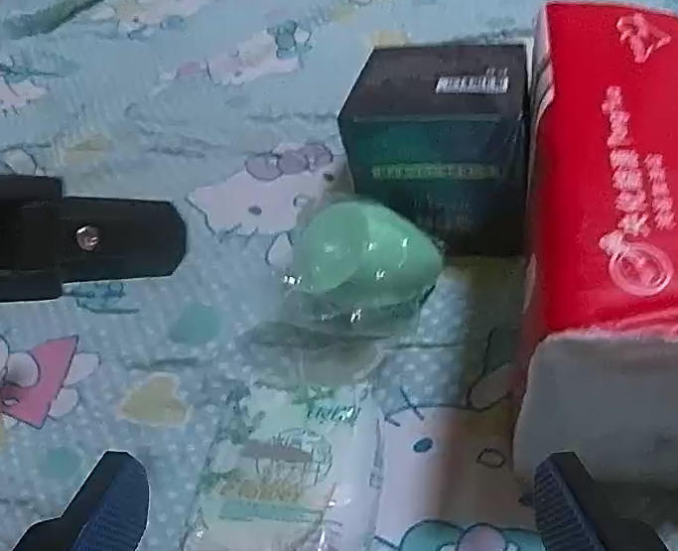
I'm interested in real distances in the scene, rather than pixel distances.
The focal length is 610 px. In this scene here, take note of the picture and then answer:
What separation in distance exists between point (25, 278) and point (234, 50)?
14.77 inches

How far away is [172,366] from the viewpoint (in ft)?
0.81

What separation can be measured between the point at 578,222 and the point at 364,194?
0.12 meters

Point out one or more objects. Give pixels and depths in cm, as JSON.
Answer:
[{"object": "red tissue brick", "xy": [641, 234], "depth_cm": 14.6}, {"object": "wrapped tissue pack", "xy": [284, 502], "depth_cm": 17.8}, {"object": "dark box", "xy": [443, 155], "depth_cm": 23.9}]

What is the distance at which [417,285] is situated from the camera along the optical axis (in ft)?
0.76

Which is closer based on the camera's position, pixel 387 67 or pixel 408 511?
pixel 408 511

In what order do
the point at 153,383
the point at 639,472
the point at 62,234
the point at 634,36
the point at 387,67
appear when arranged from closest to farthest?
the point at 62,234 < the point at 639,472 < the point at 634,36 < the point at 153,383 < the point at 387,67

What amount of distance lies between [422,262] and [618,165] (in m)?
0.09

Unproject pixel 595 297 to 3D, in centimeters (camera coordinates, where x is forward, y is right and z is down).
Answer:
(13.7, 6.1, 0.5)

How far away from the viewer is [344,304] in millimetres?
227

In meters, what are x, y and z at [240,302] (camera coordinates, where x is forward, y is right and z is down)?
(0.264, -0.043, 0.012)

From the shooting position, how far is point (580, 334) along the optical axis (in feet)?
0.43

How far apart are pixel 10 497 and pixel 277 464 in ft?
0.39

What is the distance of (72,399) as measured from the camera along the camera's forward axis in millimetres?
241

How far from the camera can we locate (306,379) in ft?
0.77

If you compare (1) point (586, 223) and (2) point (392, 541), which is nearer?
(1) point (586, 223)

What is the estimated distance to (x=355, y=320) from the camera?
0.756 feet

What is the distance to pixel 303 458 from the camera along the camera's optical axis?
18.9cm
